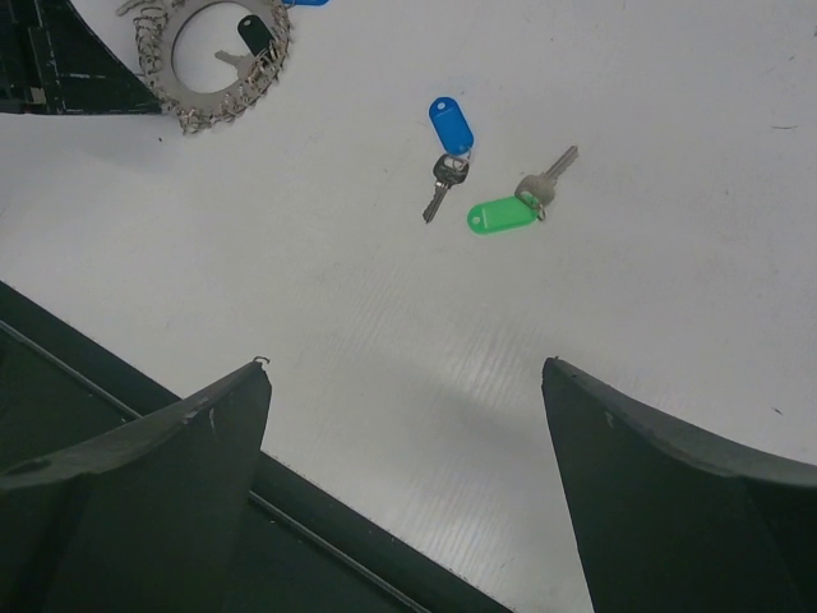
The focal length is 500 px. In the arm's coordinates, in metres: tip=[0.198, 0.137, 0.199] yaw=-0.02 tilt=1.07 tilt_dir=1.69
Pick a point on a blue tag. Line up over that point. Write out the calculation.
Blue tag: at (447, 115)
Where the gripper would land: (478, 385)
Offset right in the picture ≈ -0.018 m
Offset up in the picture ≈ 0.193 m
Picture right, in the arm's axes = (cos(yaw), sin(yaw)) = (cos(-0.02), sin(-0.02)) = (1.000, -0.020)
Picture up, in the arm's axes = (-sin(yaw), cos(yaw)) = (0.020, 1.000)
Move = offset right · picture right + offset up · picture up = -0.018 · (1.000, -0.020) + 0.193 · (0.020, 1.000) = (-0.014, 0.193) m
Goal = tip + move = (0.198, 0.137) + (-0.014, 0.193) = (0.184, 0.330) m
Distance to move = √((-0.014)² + 0.193²) = 0.194 m
Lined up already (within 0.02 m)? 0.194 ≥ 0.02, so no
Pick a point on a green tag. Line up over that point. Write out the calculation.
Green tag: at (506, 213)
Where the gripper would land: (478, 385)
Offset right in the picture ≈ 0.022 m
Offset up in the picture ≈ 0.115 m
Picture right, in the arm's axes = (cos(yaw), sin(yaw)) = (cos(-0.02), sin(-0.02)) = (1.000, -0.020)
Picture up, in the arm's axes = (-sin(yaw), cos(yaw)) = (0.020, 1.000)
Move = offset right · picture right + offset up · picture up = 0.022 · (1.000, -0.020) + 0.115 · (0.020, 1.000) = (0.024, 0.115) m
Goal = tip + move = (0.198, 0.137) + (0.024, 0.115) = (0.222, 0.252) m
Distance to move = √(0.024² + 0.115²) = 0.117 m
Lined up already (within 0.02 m)? 0.117 ≥ 0.02, so no
